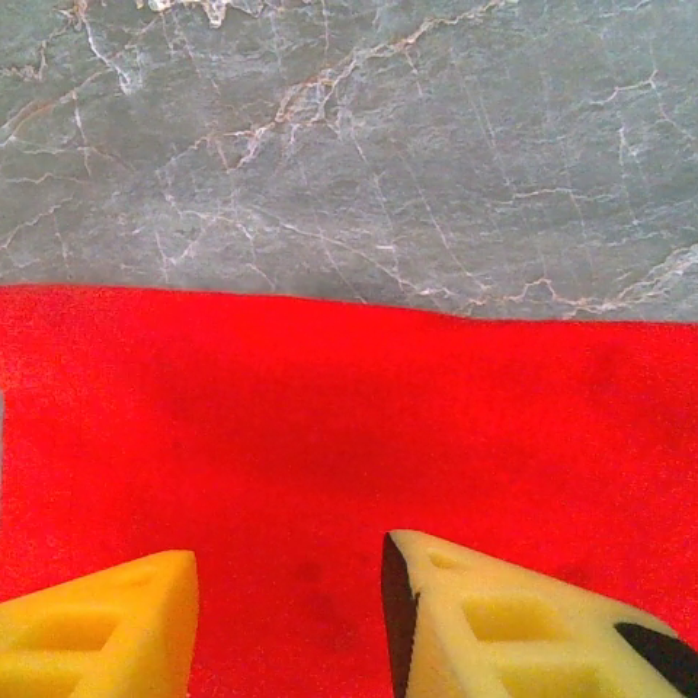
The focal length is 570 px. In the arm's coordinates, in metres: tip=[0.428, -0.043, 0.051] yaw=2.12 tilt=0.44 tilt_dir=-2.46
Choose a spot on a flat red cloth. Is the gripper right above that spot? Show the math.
Flat red cloth: at (377, 422)
Spot straight below the gripper: (299, 503)
Error right in the image: about 0.017 m
Error up in the image: about 0.018 m
Image right, in the arm's axes = (cos(yaw), sin(yaw)) = (cos(2.12), sin(2.12)) = (-0.522, 0.853)
Image up, in the arm's axes = (-sin(yaw), cos(yaw)) = (-0.853, -0.522)
Move = error right * image right + error up * image up = 0.017 * (-0.522, 0.853) + 0.018 * (-0.853, -0.522) = (-0.024, 0.005) m
Goal = tip + move = (0.428, -0.043) + (-0.024, 0.005) = (0.404, -0.038) m
Distance to move = sqrt((-0.024)^2 + 0.005^2) = 0.025 m
Lined up (within 0.02 m)? 0.025 >= 0.02, so no
